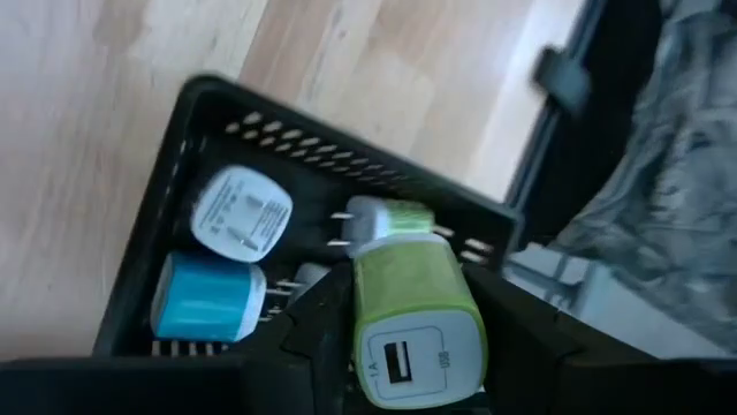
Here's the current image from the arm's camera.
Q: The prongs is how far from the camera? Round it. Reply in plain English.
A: Depth: 0.18 m.
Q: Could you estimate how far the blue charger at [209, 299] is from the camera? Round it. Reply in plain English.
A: I'd estimate 0.13 m.
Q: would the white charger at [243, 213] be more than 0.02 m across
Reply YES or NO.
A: YES
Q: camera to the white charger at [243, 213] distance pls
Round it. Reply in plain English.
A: Close to 0.13 m.
